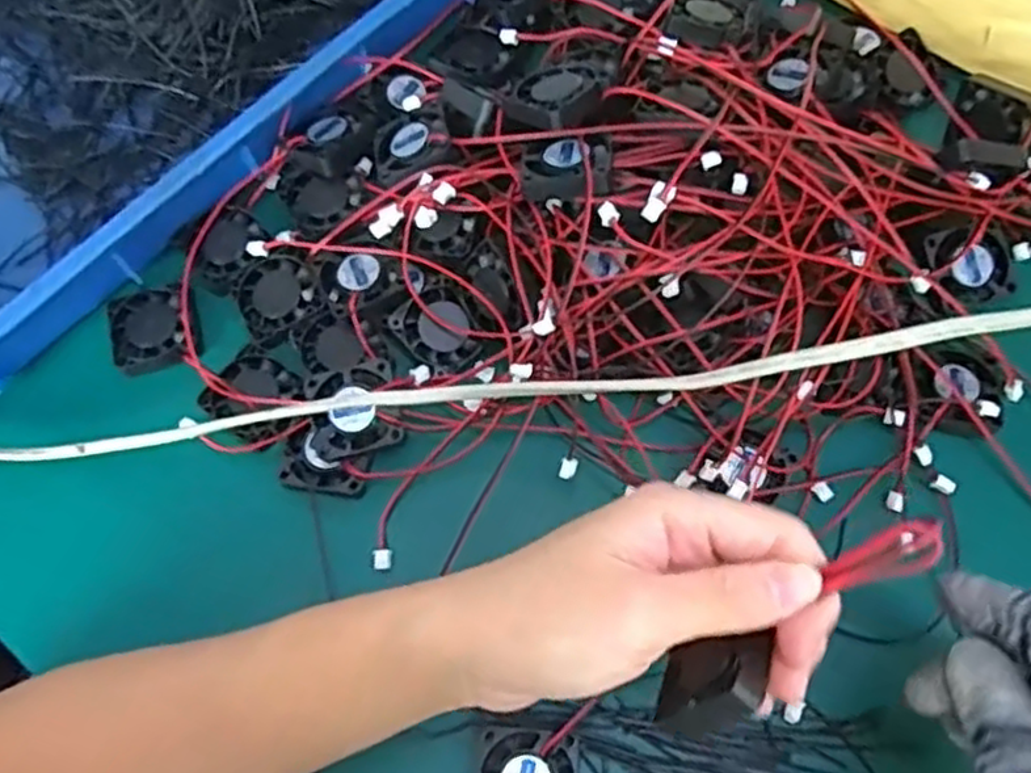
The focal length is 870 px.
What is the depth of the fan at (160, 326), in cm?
42.3
